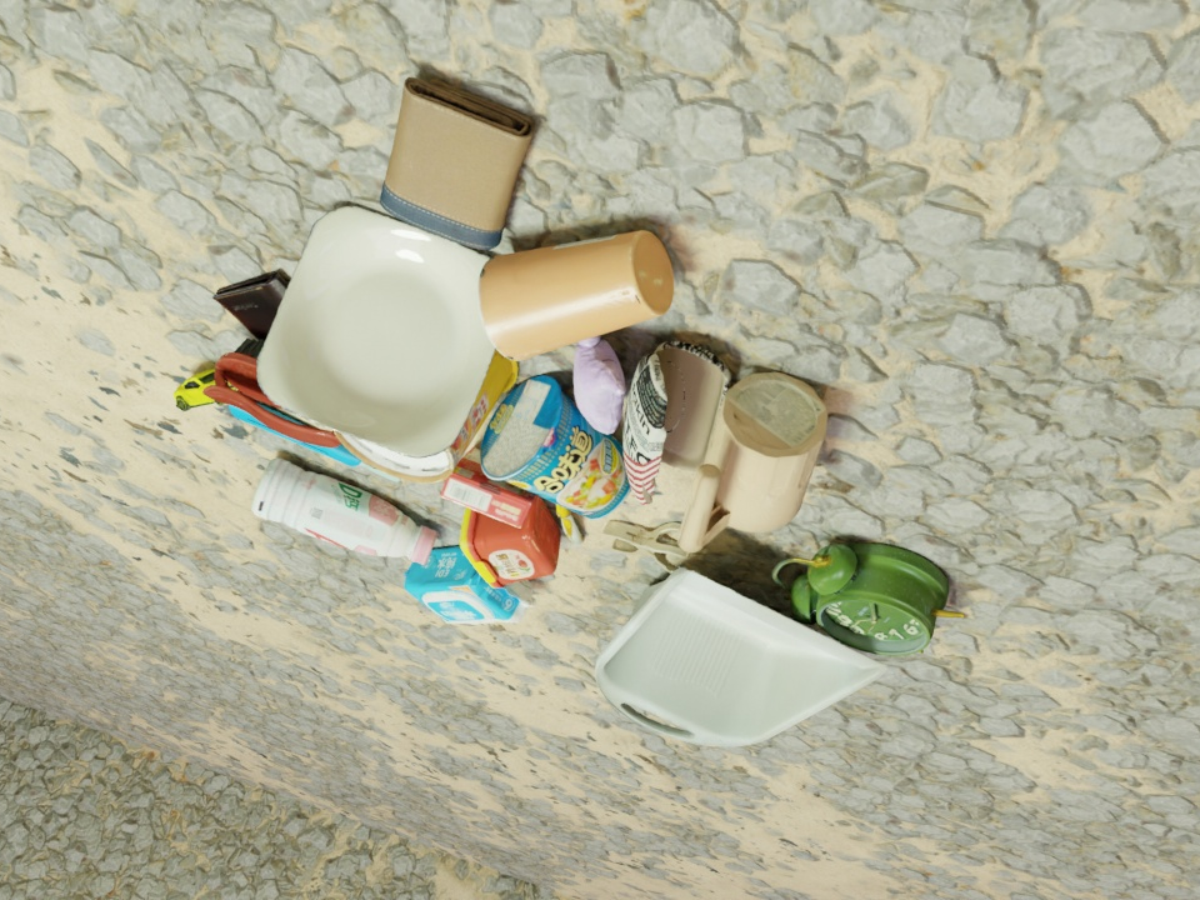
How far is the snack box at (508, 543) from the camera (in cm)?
114.7
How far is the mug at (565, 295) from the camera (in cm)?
80.1
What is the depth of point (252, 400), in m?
0.987
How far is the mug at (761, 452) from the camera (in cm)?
86.9
